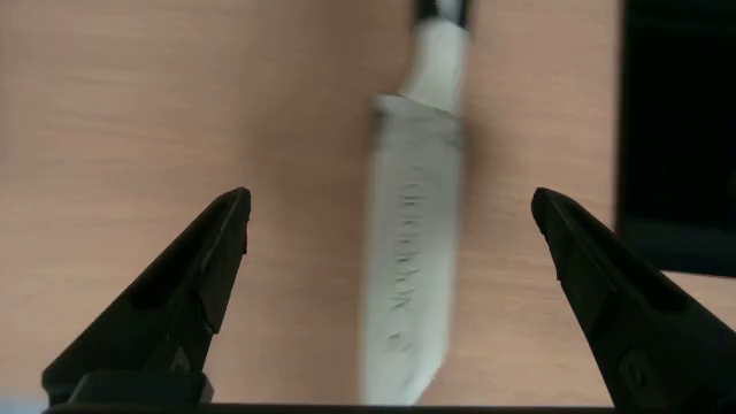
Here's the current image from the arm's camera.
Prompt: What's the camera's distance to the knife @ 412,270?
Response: I'd estimate 7.5 inches.

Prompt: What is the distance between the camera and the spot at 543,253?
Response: Roughly 8.2 inches.

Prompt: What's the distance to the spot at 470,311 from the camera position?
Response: Its depth is about 8.0 inches.

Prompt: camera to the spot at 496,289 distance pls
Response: Approximately 8.0 inches.

